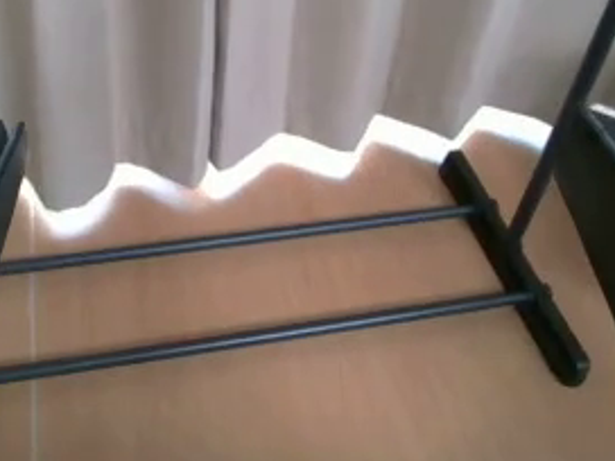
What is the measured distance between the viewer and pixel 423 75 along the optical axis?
3.850ft

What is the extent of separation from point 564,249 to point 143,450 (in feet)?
2.227

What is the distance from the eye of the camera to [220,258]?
105.8cm

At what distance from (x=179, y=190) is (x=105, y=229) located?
5.34 inches

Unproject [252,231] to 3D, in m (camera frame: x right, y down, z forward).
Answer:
(-0.082, 0.000, 1.084)

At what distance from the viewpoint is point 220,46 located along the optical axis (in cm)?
97.3

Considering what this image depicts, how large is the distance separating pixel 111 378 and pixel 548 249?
661 millimetres

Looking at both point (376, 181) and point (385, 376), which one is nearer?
point (385, 376)

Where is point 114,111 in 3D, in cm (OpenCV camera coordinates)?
(-27.8, -17.1, 103.6)

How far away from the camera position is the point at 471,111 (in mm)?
1217

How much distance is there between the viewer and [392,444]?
90.1 centimetres

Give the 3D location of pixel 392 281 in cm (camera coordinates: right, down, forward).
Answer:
(11.7, 6.9, 106.6)

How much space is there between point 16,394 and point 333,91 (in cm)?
61.0

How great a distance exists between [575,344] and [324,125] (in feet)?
1.552

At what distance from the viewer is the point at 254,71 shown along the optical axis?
104.0 centimetres

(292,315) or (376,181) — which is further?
(376,181)

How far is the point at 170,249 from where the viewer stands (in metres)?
1.043

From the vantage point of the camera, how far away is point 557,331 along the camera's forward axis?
1003 millimetres

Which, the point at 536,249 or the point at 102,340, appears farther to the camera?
the point at 536,249

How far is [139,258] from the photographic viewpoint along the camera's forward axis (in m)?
1.037

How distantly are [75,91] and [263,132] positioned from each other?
12.14 inches
